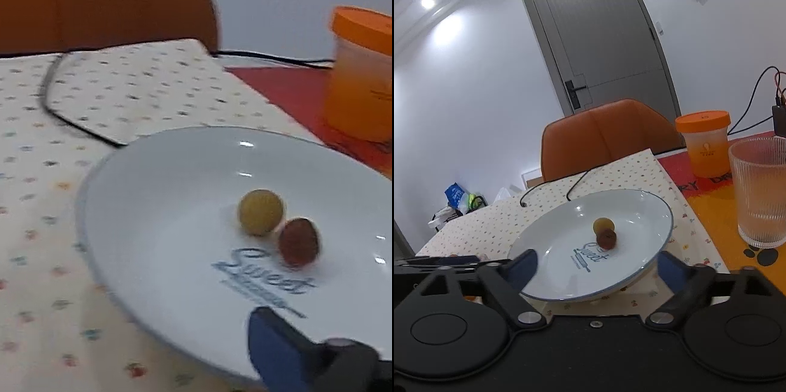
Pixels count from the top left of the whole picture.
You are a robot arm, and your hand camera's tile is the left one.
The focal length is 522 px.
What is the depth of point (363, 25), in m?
0.397
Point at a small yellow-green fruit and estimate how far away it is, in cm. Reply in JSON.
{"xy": [259, 212], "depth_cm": 28.9}
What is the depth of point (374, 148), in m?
0.438
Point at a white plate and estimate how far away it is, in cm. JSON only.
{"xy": [171, 174], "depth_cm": 31.0}
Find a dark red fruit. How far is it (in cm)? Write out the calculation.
Position in the image: (300, 242)
Edges: (298, 217), (298, 268)
Apparent span = 268 − 217 = 51 px
Physical span ≈ 2.8 cm
Depth = focal length × physical span ÷ apparent span = 522 × 2.8 ÷ 51 = 28.7 cm
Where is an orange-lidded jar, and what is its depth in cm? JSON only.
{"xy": [376, 71], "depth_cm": 41.1}
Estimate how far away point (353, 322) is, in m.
0.244
